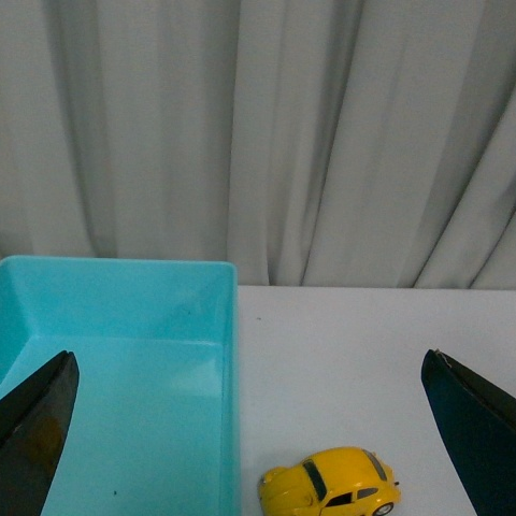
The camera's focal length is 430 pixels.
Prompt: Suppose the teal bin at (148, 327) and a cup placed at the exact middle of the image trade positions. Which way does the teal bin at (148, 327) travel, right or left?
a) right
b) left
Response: a) right

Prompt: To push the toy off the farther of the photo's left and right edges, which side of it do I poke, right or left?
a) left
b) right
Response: b) right

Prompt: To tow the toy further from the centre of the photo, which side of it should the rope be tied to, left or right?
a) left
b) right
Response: b) right

